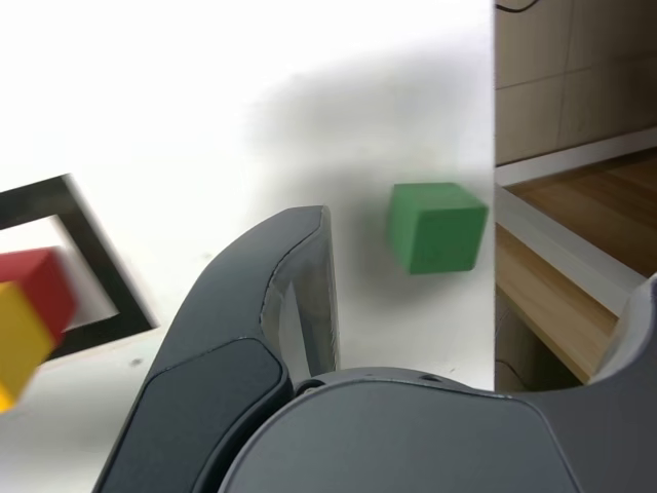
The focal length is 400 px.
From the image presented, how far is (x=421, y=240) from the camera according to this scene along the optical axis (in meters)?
0.217

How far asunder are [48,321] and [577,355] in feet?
2.208

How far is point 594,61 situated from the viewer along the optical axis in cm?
98.6

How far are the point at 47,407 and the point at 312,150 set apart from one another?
24.7cm

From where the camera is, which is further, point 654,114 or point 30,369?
point 654,114

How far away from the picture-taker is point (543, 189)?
102.0 cm

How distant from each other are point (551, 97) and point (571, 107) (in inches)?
2.73

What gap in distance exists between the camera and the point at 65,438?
0.931ft

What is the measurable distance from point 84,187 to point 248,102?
9.6cm

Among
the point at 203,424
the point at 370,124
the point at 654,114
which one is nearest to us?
the point at 203,424

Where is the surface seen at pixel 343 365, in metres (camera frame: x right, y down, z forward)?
(0.013, 0.088, 0.300)

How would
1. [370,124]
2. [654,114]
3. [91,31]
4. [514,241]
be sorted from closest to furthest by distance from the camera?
[91,31] < [370,124] < [514,241] < [654,114]

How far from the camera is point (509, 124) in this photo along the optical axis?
102.2cm

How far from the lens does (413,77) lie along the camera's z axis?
8.31 inches

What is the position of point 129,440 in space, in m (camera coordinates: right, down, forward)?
(-0.030, 0.030, 0.061)

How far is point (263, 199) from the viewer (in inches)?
8.96

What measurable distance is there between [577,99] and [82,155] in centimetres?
117.7

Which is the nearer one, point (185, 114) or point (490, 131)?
point (185, 114)

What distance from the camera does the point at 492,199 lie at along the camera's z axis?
25.7 centimetres

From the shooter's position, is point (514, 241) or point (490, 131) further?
point (514, 241)

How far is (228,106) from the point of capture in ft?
0.658

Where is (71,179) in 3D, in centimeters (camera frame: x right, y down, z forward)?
(-13.0, -3.5, 20.3)

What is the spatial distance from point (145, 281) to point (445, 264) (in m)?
0.176
